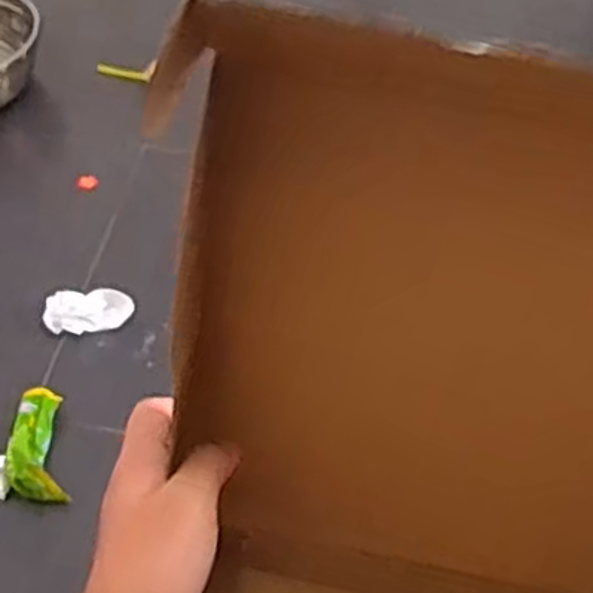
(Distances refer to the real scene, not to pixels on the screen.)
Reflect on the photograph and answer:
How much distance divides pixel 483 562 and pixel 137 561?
18.2cm

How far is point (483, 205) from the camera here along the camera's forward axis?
1.425 ft

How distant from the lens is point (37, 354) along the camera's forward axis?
4.118 ft

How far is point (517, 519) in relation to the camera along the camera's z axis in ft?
1.450

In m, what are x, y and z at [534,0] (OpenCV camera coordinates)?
(0.456, -0.559, 1.885)

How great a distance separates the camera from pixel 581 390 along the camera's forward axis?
1.438 ft

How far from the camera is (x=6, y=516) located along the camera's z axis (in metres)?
1.062

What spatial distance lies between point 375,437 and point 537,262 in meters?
0.112

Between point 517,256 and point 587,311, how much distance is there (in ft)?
0.137

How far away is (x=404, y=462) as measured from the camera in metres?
0.446

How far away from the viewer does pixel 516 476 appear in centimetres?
44.4

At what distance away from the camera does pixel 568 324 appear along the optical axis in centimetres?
43.9

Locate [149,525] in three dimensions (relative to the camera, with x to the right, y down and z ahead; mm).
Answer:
(-60, 94, 363)

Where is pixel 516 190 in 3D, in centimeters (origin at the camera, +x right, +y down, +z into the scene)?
(10.0, -4.6, 43.2)

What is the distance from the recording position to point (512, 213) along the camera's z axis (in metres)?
0.435
